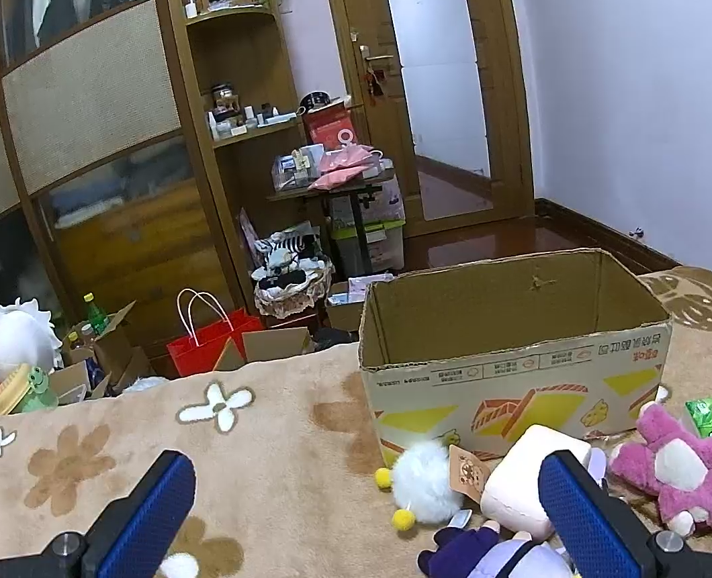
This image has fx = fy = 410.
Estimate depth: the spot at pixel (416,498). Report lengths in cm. About 25.7 centimeters
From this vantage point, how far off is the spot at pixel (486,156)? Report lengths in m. About 2.030 meters
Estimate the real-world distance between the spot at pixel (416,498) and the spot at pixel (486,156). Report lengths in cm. About 206.6 centimeters
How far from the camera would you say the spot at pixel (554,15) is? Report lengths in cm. About 146.4 centimeters
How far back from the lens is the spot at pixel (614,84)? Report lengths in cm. About 128.4 centimeters
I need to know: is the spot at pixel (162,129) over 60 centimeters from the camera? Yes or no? Yes
